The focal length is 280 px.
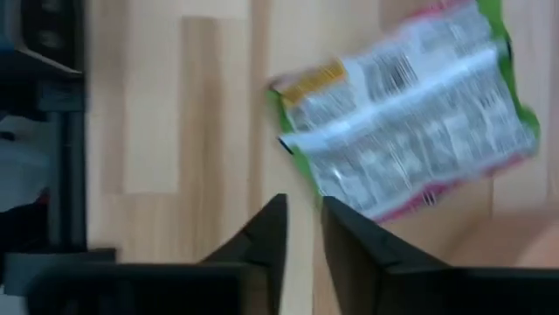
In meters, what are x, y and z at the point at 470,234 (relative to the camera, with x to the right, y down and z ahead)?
(0.137, 0.054, 0.202)

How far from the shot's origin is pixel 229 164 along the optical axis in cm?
18.1

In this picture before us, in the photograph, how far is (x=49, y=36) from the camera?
0.451 ft

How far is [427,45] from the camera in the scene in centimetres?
15.4

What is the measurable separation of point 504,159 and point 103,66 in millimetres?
240

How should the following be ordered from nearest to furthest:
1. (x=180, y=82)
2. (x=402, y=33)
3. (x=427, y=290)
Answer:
(x=427, y=290)
(x=402, y=33)
(x=180, y=82)

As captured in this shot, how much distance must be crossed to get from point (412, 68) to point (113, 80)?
0.175 meters

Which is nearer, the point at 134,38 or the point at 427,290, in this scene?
the point at 427,290

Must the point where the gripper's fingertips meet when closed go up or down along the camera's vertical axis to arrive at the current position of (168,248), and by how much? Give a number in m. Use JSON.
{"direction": "down", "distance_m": 0.038}

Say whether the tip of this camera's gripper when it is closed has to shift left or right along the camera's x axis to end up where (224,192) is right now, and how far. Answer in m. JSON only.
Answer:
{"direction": "left", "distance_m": 0.046}

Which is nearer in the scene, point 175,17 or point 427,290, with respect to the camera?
point 427,290

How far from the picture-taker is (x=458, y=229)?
20.1 centimetres

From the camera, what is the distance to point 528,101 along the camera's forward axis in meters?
0.206

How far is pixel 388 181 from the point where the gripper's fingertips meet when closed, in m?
0.073

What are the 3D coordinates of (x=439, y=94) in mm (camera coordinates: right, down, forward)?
(86, -35, 152)

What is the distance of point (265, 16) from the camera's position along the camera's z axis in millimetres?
182

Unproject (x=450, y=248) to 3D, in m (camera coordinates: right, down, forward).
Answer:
(0.122, 0.064, 0.201)

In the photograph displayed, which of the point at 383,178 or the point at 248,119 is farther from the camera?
the point at 248,119

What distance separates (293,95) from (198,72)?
0.064 meters

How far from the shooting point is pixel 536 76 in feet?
0.677

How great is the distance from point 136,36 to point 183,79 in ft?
0.125

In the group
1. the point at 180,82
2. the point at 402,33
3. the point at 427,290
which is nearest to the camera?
the point at 427,290

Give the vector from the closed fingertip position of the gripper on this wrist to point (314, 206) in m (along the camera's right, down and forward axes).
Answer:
(0.013, 0.013, 0.080)

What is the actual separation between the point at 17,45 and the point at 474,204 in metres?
0.278

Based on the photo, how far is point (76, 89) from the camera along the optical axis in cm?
16.6

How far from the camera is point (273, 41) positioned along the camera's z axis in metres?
0.183

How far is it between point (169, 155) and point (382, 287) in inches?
5.99
